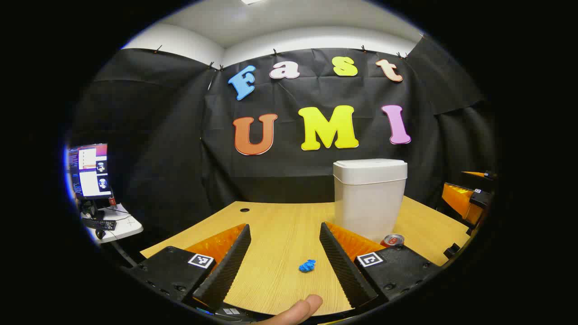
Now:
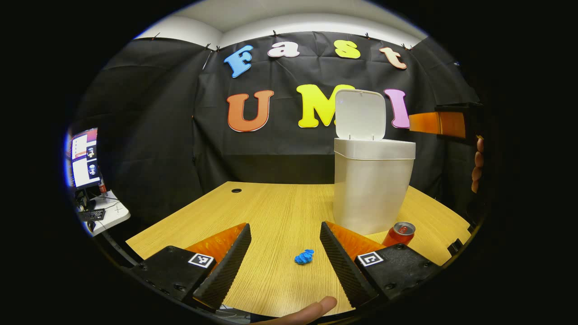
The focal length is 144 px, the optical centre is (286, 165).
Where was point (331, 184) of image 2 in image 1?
[333, 203]
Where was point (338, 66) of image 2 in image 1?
[337, 85]
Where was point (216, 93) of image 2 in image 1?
[222, 115]
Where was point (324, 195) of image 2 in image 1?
[327, 213]
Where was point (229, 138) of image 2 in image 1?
[236, 161]
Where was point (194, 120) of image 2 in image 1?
[202, 141]
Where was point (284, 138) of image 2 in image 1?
[288, 161]
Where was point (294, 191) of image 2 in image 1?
[299, 210]
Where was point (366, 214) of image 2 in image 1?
[363, 230]
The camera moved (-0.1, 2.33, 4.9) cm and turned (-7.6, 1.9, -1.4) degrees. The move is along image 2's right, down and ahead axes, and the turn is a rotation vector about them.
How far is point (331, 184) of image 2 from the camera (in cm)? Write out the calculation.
Match in image 1: (333, 203)
Lens distortion: too large to triangulate
Depth by eye ~ 73.0 cm
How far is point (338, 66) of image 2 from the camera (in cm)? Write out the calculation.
Match in image 1: (337, 85)
Lens distortion: too large to triangulate
Depth by eye ~ 64.8 cm
